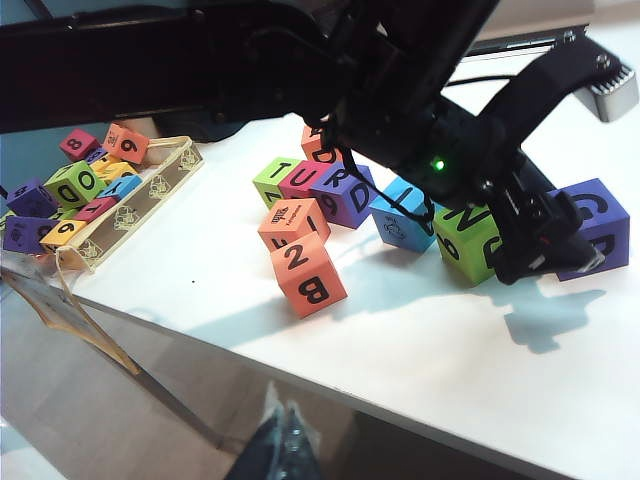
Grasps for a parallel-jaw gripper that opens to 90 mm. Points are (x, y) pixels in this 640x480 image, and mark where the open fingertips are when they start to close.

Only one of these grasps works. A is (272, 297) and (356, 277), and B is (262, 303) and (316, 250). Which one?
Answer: A

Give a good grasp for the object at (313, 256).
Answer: [[277, 294], [345, 261]]

